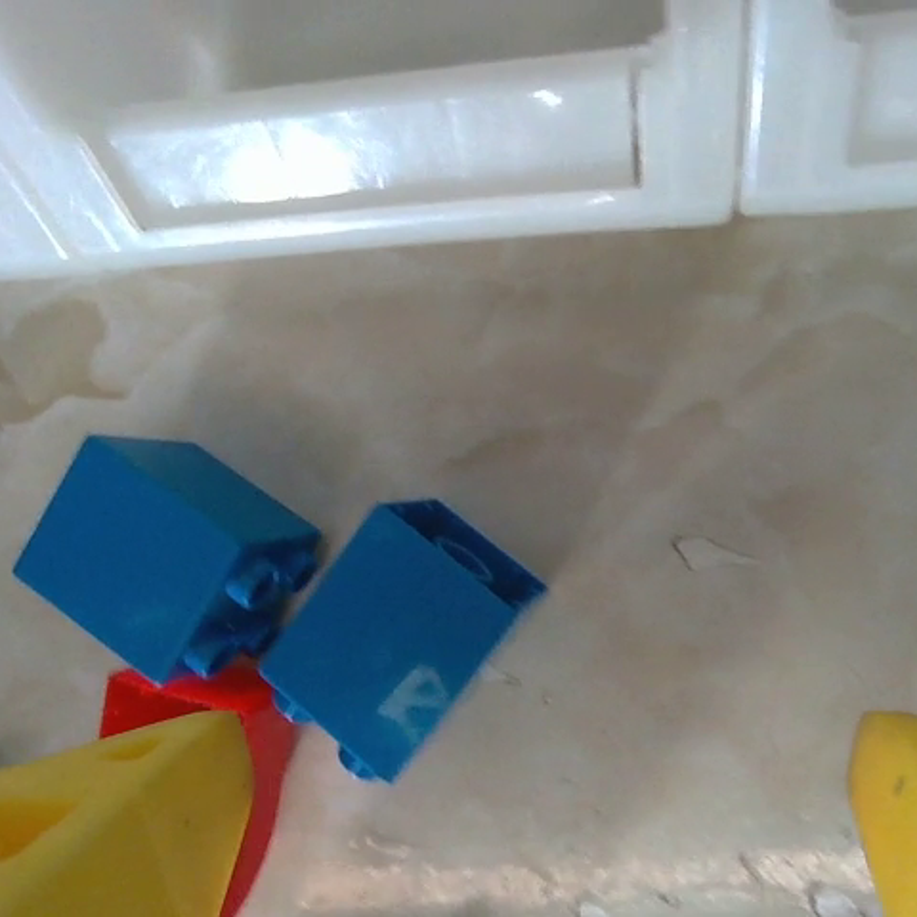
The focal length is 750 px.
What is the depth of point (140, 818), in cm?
7.0
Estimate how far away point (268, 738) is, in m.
0.154
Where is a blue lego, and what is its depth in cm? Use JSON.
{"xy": [157, 549], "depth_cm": 13.7}
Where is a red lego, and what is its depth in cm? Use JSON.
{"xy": [136, 702], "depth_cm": 14.7}
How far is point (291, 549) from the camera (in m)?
0.155
